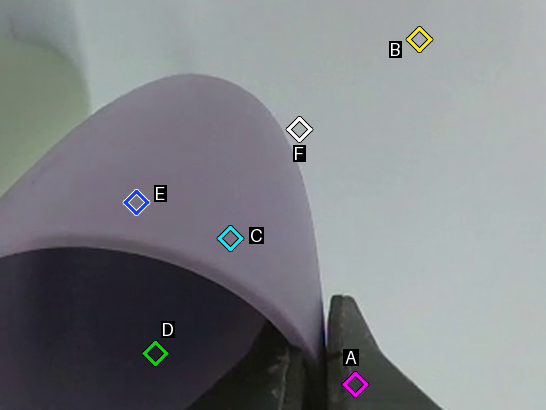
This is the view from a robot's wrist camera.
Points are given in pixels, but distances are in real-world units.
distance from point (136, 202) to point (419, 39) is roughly 242 mm
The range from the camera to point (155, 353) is 168 mm.
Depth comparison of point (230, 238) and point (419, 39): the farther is point (419, 39).
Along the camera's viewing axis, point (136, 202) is 114 mm out.
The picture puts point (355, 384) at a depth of 92 mm.
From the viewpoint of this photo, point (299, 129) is 345 mm away.
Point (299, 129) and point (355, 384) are 261 mm apart.
